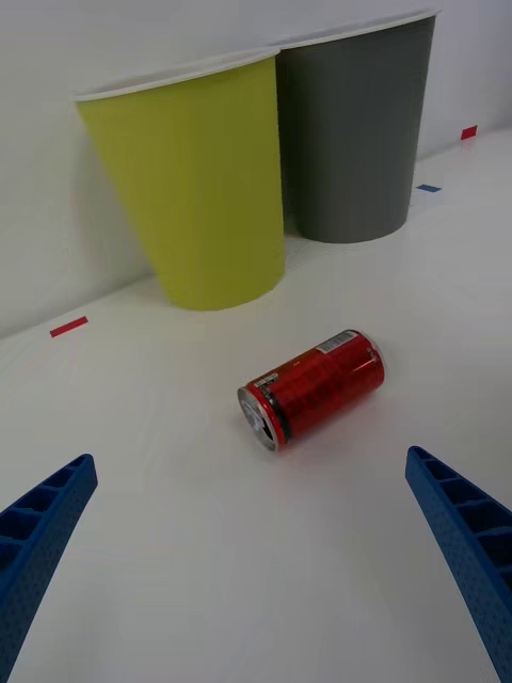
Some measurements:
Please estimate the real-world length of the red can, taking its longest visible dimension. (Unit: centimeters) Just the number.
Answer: 10.9
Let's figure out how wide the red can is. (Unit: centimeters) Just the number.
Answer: 4.8
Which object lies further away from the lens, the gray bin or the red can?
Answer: gray bin
